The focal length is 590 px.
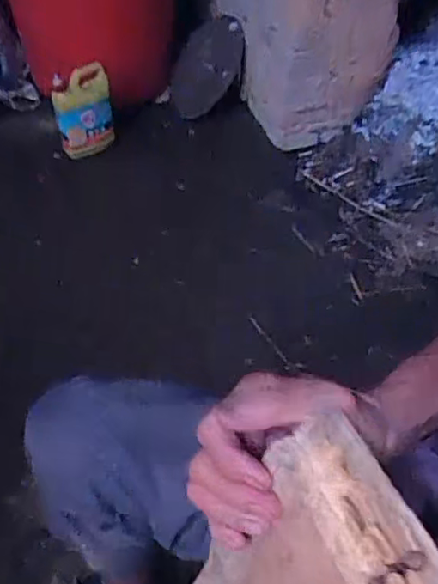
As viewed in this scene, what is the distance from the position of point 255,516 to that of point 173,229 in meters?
1.301

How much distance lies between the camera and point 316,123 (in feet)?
5.172

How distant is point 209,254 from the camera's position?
60.72 inches

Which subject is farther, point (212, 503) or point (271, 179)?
point (271, 179)

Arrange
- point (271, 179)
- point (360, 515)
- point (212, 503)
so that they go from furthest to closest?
point (271, 179) → point (212, 503) → point (360, 515)

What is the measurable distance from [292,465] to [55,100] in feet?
4.594

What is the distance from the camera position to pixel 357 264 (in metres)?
1.421

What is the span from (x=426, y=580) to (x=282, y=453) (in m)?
0.092

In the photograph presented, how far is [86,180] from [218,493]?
139.1 cm

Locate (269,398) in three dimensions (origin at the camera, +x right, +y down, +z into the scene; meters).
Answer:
(0.027, 0.061, 0.323)

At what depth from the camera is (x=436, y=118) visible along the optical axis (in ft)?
4.948

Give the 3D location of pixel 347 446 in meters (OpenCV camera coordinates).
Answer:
(0.064, 0.078, 0.289)

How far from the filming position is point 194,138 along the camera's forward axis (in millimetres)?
1646

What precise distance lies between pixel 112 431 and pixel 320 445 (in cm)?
21.5

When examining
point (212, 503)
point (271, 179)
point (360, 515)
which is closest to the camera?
point (360, 515)

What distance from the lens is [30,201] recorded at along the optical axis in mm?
1599

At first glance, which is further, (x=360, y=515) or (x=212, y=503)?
(x=212, y=503)

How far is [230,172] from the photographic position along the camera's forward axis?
1632mm

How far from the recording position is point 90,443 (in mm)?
460

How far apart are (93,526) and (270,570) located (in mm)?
253

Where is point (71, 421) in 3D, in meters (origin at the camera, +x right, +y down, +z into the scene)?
(-0.121, 0.108, 0.472)

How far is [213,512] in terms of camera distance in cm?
33.1
